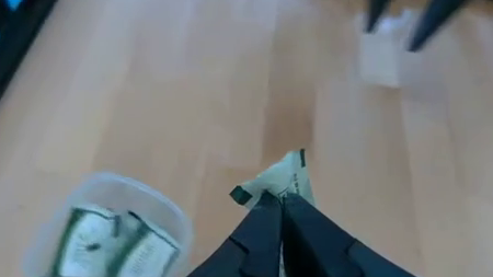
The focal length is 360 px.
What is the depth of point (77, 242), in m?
0.208
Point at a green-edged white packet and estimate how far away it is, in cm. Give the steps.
Location: (115, 246)
Edges: (61, 240), (177, 247)
Size in the image = sqrt((177 - 61)**2 + (247 - 240)**2) = 116 px
Real size ~ 6.8 cm
Distance = focal length * real size / size in the image = 360 * 6.8 / 116 = 21.1 cm
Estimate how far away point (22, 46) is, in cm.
33.9
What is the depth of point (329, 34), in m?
0.409
